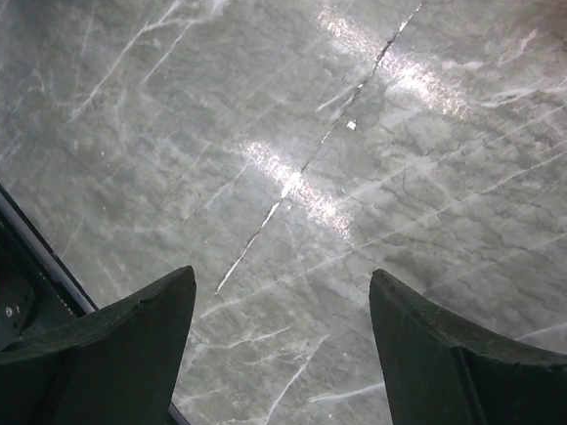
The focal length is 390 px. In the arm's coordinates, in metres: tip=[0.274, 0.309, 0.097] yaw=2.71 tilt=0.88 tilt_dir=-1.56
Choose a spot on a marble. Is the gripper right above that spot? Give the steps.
Marble: at (283, 147)
Going straight down, the gripper lands at: (352, 249)
Gap right in the picture ≈ -0.043 m
Gap up in the picture ≈ 0.060 m
Picture right, in the arm's axes = (cos(yaw), sin(yaw)) = (cos(2.71), sin(2.71)) = (-0.908, 0.418)
Picture up, in the arm's axes = (-sin(yaw), cos(yaw)) = (-0.418, -0.908)
Move = gap right * picture right + gap up * picture up = -0.043 * (-0.908, 0.418) + 0.060 * (-0.418, -0.908) = (0.014, -0.072) m
Target = tip + move = (0.274, 0.309) + (0.014, -0.072) = (0.288, 0.237) m
Distance to move = sqrt(0.014^2 + (-0.072)^2) = 0.073 m
Lined up (within 0.02 m)? 0.073 >= 0.02, so no
